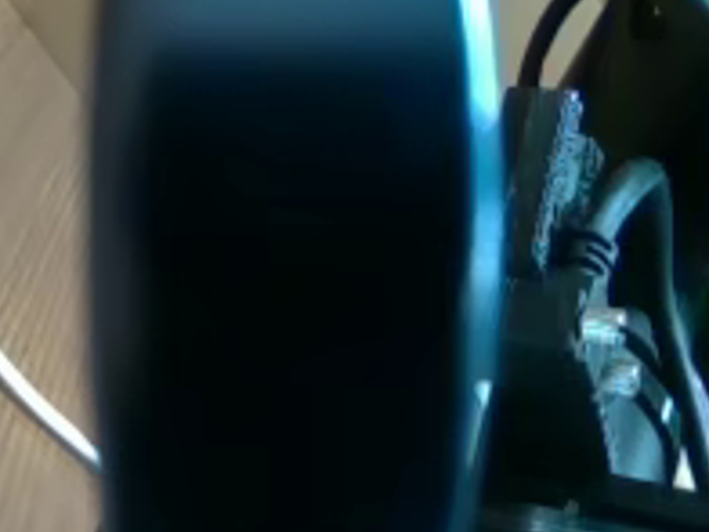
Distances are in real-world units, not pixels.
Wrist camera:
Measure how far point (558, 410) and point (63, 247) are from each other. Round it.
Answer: Roughly 28 in in a straight line.
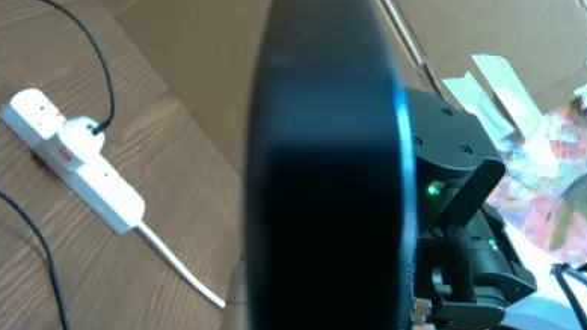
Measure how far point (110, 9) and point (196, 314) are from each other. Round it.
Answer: Roughly 23 in in a straight line.
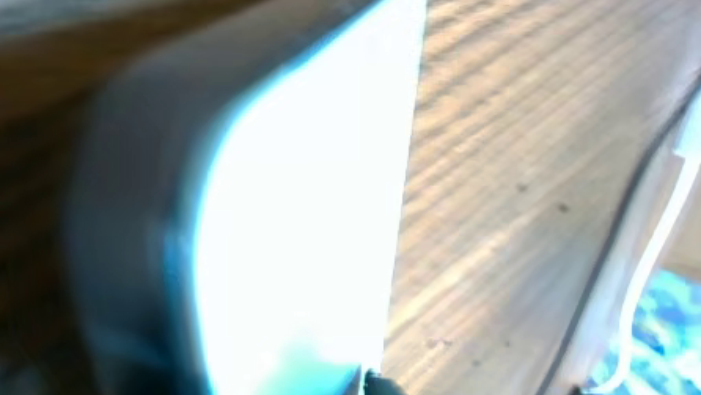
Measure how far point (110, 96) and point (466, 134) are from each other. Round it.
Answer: Roughly 4 in in a straight line.
